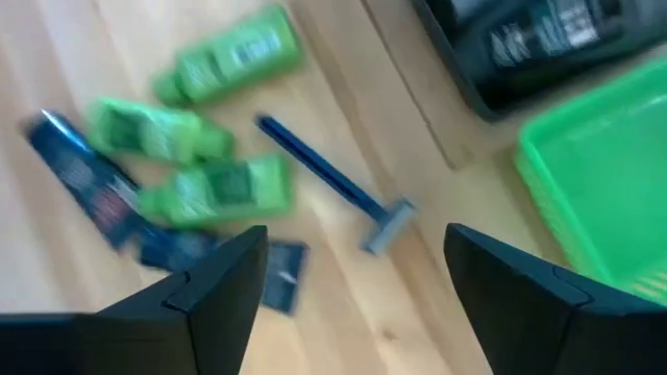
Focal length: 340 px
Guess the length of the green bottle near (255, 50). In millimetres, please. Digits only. 99
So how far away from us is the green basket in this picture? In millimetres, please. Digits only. 196
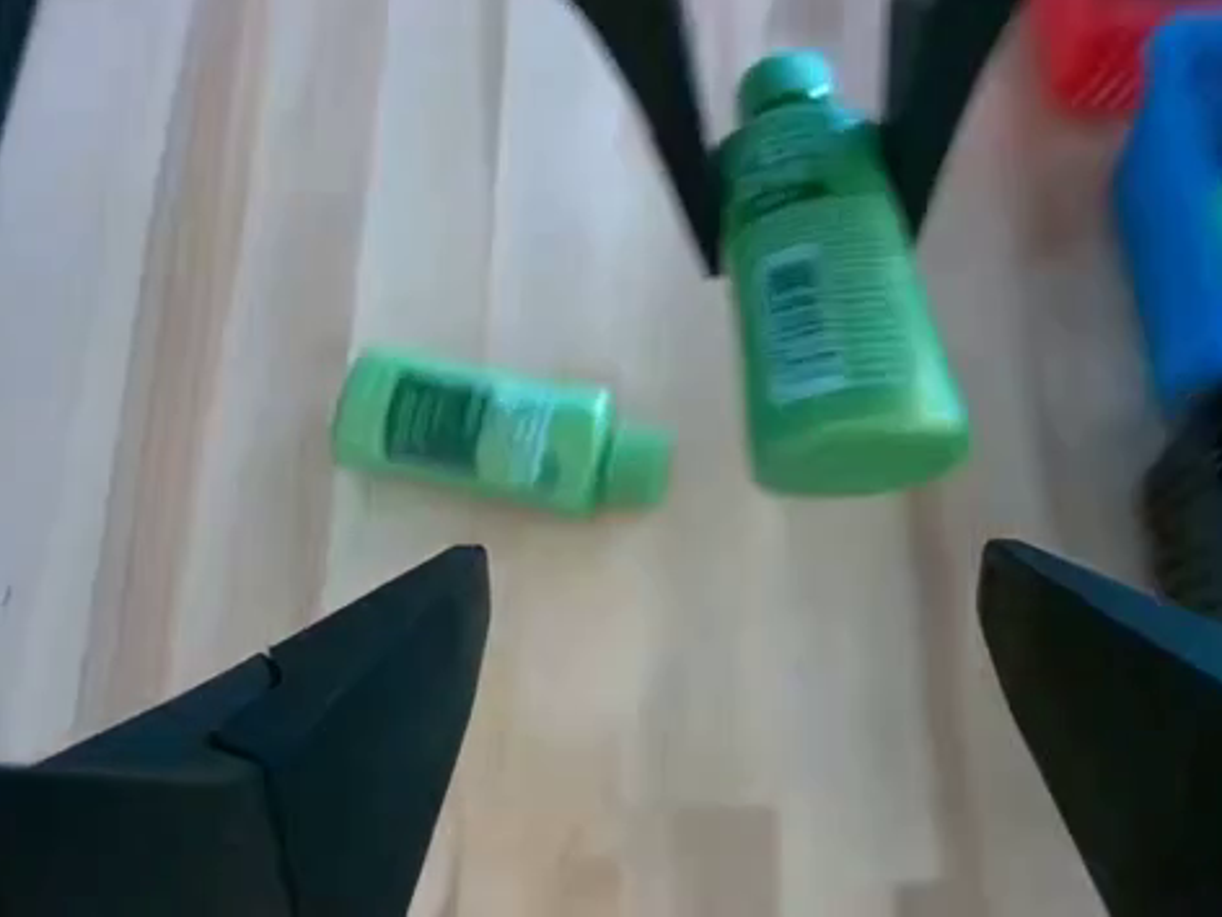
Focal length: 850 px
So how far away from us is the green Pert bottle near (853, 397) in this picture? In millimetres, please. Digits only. 138
